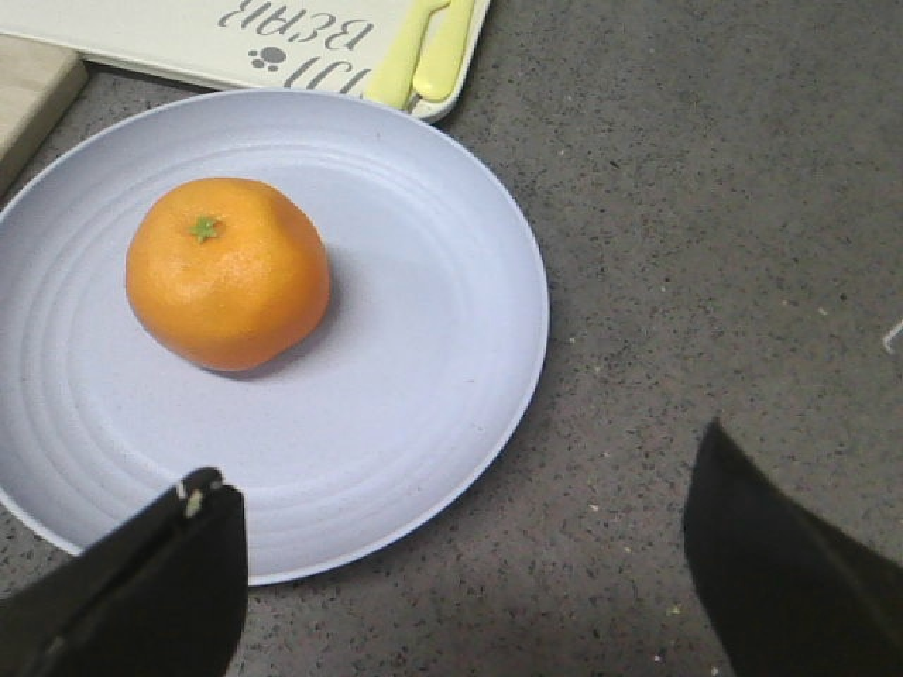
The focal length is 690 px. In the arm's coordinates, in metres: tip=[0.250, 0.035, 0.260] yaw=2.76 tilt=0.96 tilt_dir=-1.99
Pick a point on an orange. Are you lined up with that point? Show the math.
Orange: pixel (227, 268)
Going straight down, the gripper lands at: (441, 659)
Gap right in the image ≈ -0.076 m
Gap up in the image ≈ 0.115 m
Image right, in the arm's axes = (cos(yaw), sin(yaw)) = (cos(2.76), sin(2.76)) = (-0.928, 0.372)
Image up, in the arm's axes = (-sin(yaw), cos(yaw)) = (-0.372, -0.928)
Move = gap right * image right + gap up * image up = -0.076 * (-0.928, 0.372) + 0.115 * (-0.372, -0.928) = (0.028, -0.135) m
Goal = tip + move = (0.250, 0.035) + (0.028, -0.135) = (0.278, -0.100) m
Length of the move = sqrt(0.028^2 + (-0.135)^2) = 0.138 m
Lined up (within 0.02 m)? 0.138 >= 0.02, so no
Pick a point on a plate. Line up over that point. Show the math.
Plate: pixel (346, 440)
Going straight down, the gripper lands at: (441, 659)
Gap right in the image ≈ -0.037 m
Gap up in the image ≈ 0.079 m
Image right, in the arm's axes = (cos(yaw), sin(yaw)) = (cos(2.76), sin(2.76)) = (-0.928, 0.372)
Image up, in the arm's axes = (-sin(yaw), cos(yaw)) = (-0.372, -0.928)
Move = gap right * image right + gap up * image up = -0.037 * (-0.928, 0.372) + 0.079 * (-0.372, -0.928) = (0.005, -0.087) m
Goal = tip + move = (0.250, 0.035) + (0.005, -0.087) = (0.255, -0.052) m
Length of the move = sqrt(0.005^2 + (-0.087)^2) = 0.087 m
Lined up before the move (within 0.02 m)? 0.087 >= 0.02, so no
